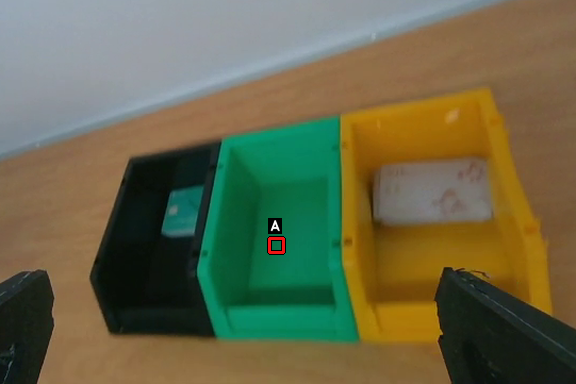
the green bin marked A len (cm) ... 18.4
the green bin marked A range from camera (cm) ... 41.3
